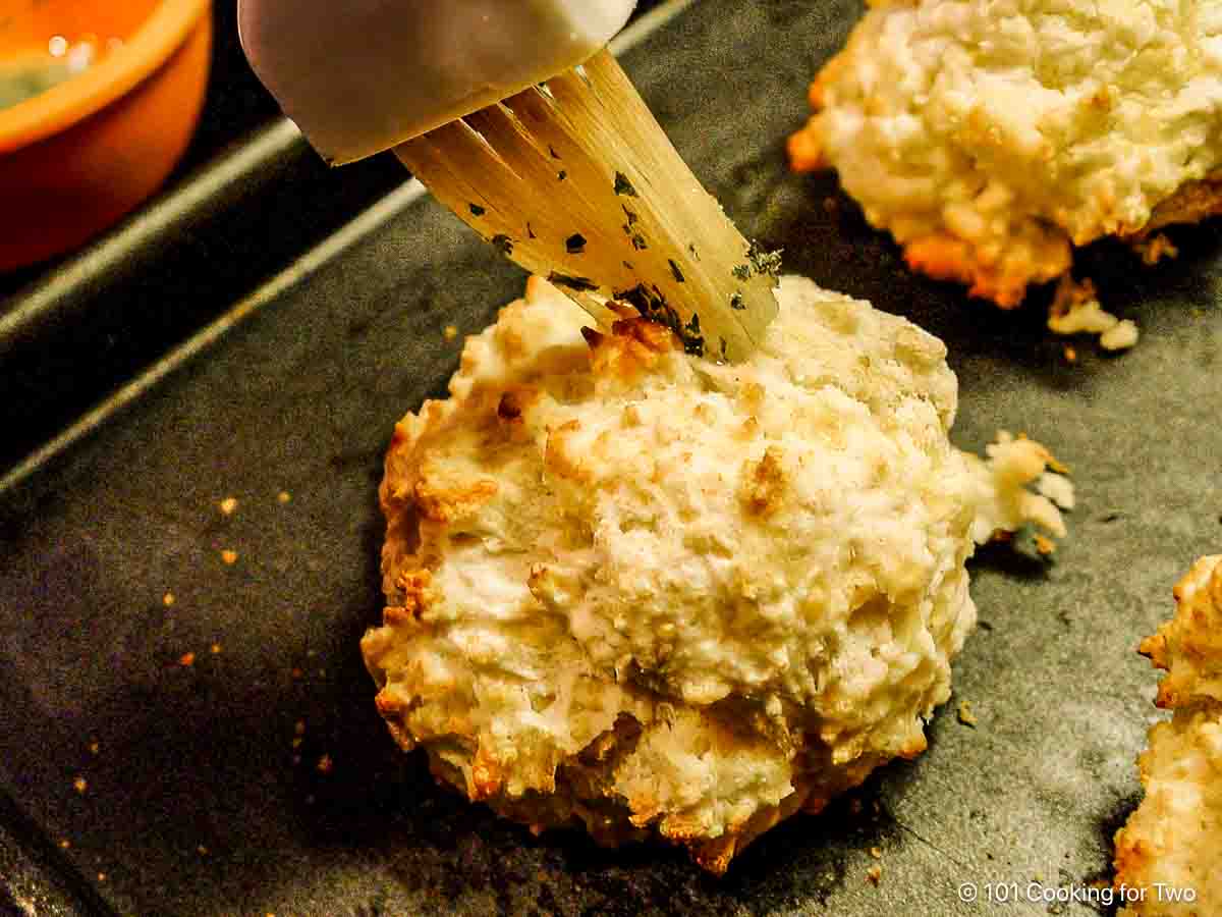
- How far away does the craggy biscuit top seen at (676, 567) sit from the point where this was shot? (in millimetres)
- The depth is 205 millimetres.
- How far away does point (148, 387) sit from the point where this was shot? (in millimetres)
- The depth is 264 millimetres.
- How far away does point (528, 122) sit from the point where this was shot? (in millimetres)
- The depth is 205 millimetres.
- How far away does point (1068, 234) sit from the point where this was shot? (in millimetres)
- The depth is 253 millimetres.
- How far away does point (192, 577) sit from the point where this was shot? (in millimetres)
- The depth is 252 millimetres.
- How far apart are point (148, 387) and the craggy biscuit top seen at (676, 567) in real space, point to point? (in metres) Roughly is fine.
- 0.10 metres
